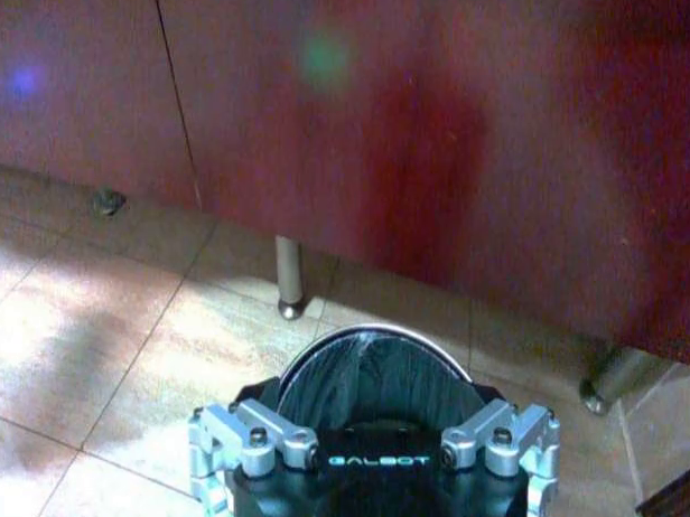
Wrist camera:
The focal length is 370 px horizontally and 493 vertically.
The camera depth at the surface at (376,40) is 40.5 centimeters.
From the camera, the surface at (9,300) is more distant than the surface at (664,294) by 27.3 centimeters.
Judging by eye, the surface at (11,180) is 96.3 centimeters from the camera.
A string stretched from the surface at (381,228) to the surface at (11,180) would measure 102.5 centimeters.
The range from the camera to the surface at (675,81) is 35.7 centimeters.
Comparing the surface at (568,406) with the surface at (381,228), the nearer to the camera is the surface at (381,228).
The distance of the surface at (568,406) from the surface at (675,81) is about 51.2 centimeters.
